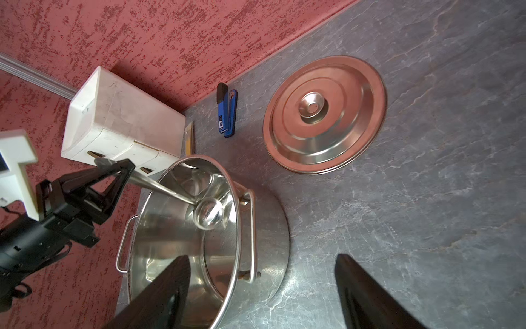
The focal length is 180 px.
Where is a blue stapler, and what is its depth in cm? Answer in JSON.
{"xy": [226, 114], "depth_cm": 53.6}
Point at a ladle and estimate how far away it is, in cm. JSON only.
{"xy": [207, 213], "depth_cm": 44.0}
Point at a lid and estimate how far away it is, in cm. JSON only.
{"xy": [324, 114], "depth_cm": 37.6}
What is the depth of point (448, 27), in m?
0.314
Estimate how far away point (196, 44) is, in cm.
54.8
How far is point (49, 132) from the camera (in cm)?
61.2
